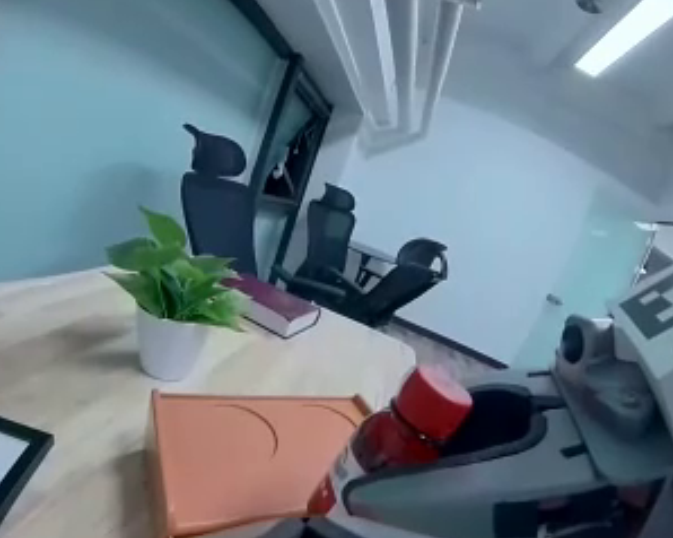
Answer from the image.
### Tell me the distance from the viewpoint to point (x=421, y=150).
3.55 m

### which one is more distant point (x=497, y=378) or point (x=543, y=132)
point (x=543, y=132)

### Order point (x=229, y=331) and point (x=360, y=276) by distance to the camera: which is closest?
point (x=229, y=331)

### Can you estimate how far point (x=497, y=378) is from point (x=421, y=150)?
3.69 m

